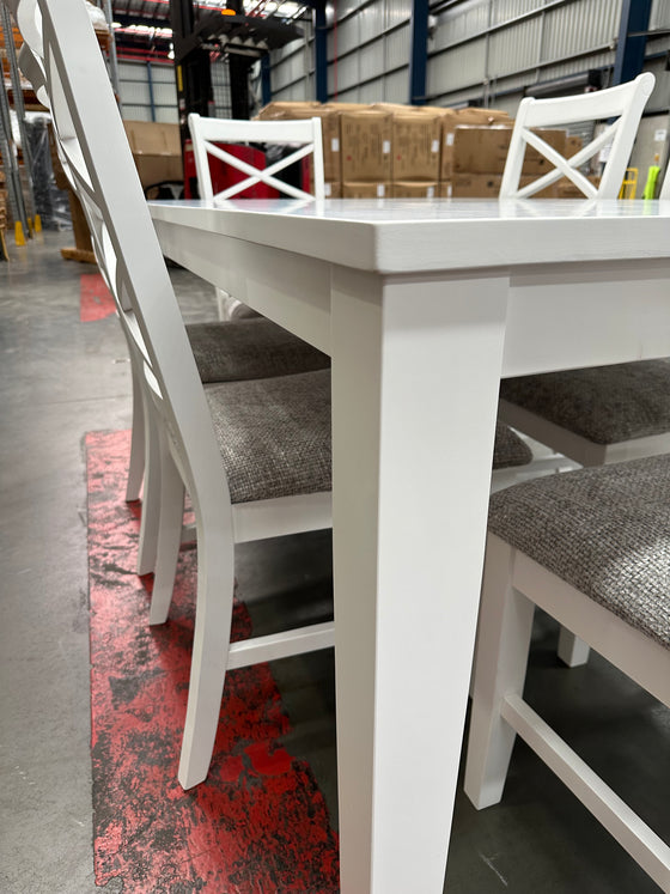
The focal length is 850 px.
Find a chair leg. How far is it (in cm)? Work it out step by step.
Position in the image: (207, 650)
Edge pixels: (195, 499), (195, 784)
Apparent size = 784 - 499 = 285 px
Real size ≈ 38.6 cm
Depth = focal length · real size / apparent size = 850 · 38.6 / 285 = 115.1 cm
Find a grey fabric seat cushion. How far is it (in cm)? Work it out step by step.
Position in the image: (291, 435)
Edge pixels: (214, 430), (530, 454)
Apparent size = √((530 - 214)² + (454 - 430)²) = 317 px
Real size ≈ 43.6 cm
Depth = focal length · real size / apparent size = 850 · 43.6 / 317 = 116.9 cm
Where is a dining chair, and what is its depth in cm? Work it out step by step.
Position in the image: (584, 393)
Edge pixels: (579, 96), (584, 661)
Apparent size = √((584 - 579)² + (661 - 96)²) = 565 px
Real size ≈ 87.5 cm
Depth = focal length · real size / apparent size = 850 · 87.5 / 565 = 131.6 cm
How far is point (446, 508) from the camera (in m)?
0.90
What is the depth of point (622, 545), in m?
1.00
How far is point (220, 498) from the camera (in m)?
1.12
